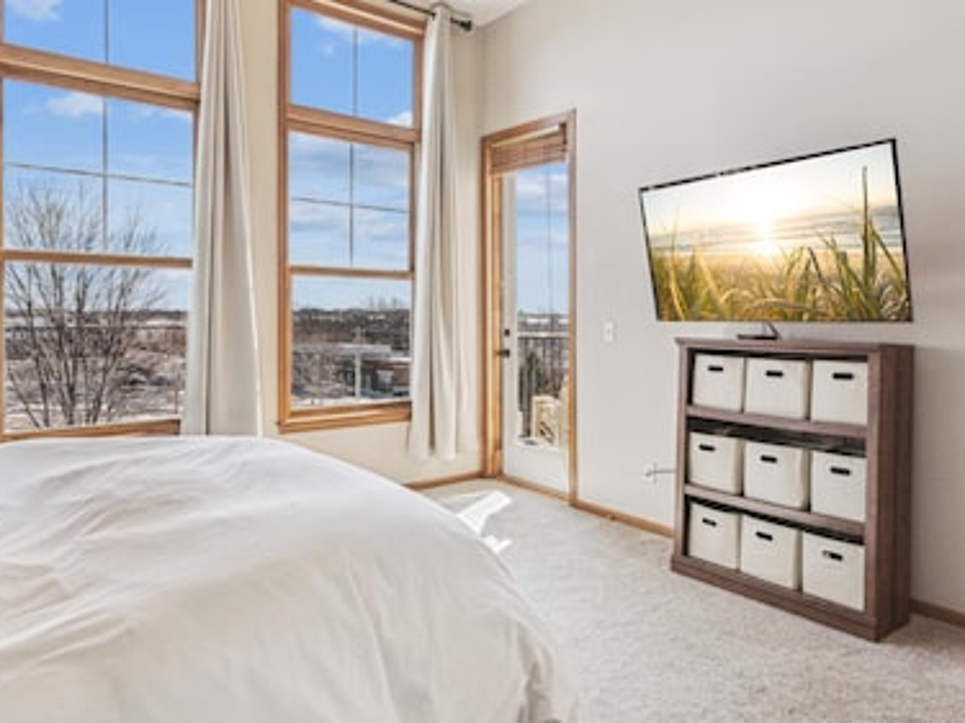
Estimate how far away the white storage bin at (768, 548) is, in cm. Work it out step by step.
Endpoints: (742, 516), (796, 589)
True size: about 36.9 cm
Size in the image = sqrt((796 - 742)^2 + (589 - 516)^2) = 91 px
Focal length: about 710 px
Distance = focal length * true size / size in the image = 710 * 36.9 / 91 = 287.9 cm
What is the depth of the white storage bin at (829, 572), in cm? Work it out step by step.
Endpoints: (802, 534), (863, 610)
True size: about 36.8 cm
Size in the image = sqrt((863 - 802)^2 + (610 - 534)^2) = 97 px
Distance = focal length * true size / size in the image = 710 * 36.8 / 97 = 269.4 cm
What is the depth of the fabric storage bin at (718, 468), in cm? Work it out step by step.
Endpoints: (714, 434), (715, 490)
True size: about 24.3 cm
Size in the image = sqrt((715 - 714)^2 + (490 - 434)^2) = 56 px
Distance = focal length * true size / size in the image = 710 * 24.3 / 56 = 308.1 cm
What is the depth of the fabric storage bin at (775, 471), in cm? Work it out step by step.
Endpoints: (776, 444), (776, 505)
True size: about 24.6 cm
Size in the image = 505 - 444 = 61 px
Distance = focal length * true size / size in the image = 710 * 24.6 / 61 = 286.3 cm
